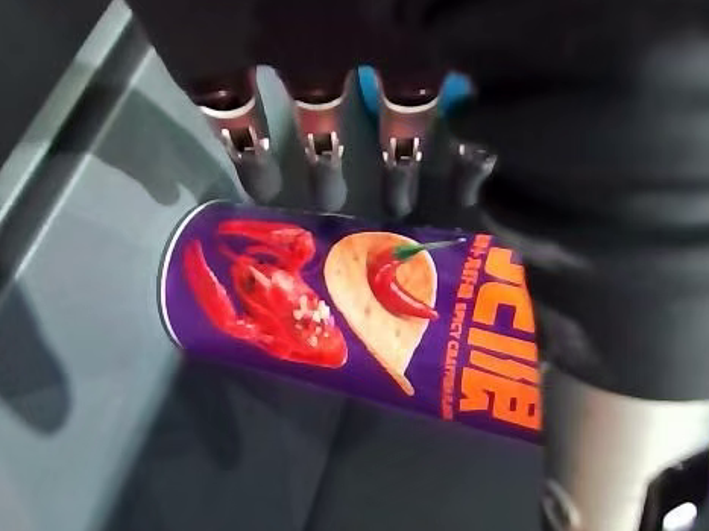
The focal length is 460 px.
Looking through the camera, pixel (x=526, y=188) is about 6.0 cm away.
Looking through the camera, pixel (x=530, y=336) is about 12.5 cm away.
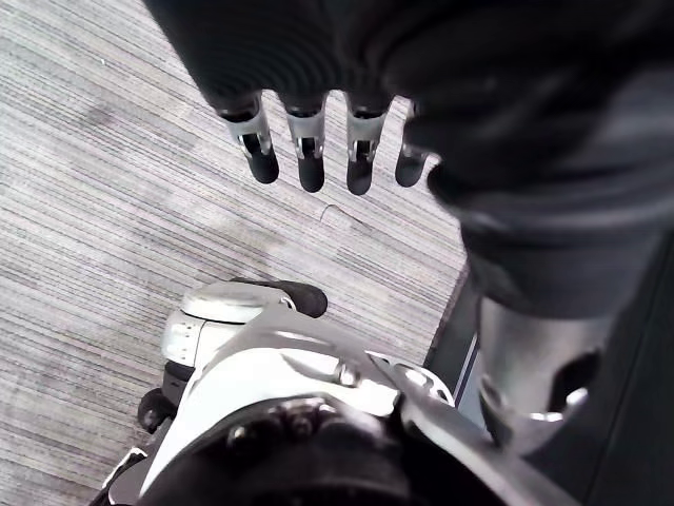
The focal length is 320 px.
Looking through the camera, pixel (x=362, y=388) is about 11.9 cm away.
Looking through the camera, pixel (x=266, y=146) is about 15.6 cm away.
